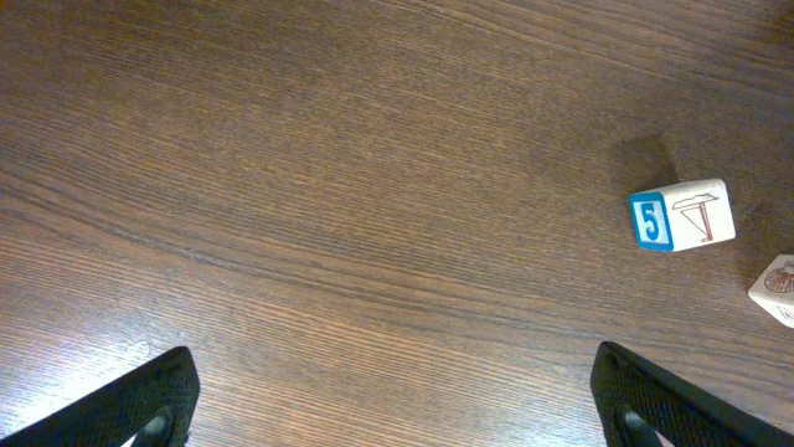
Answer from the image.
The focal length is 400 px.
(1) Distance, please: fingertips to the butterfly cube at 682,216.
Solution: about 174 millimetres
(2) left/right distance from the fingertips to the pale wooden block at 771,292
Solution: right: 199 millimetres
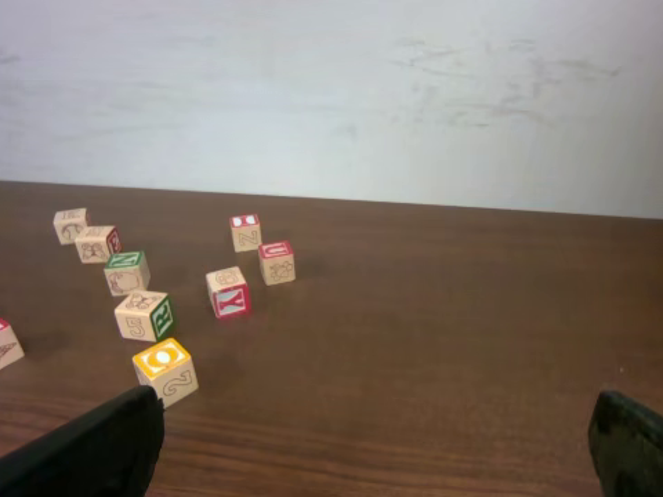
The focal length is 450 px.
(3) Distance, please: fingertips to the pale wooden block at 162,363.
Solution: about 257 millimetres
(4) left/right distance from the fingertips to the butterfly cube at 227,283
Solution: left: 129 millimetres
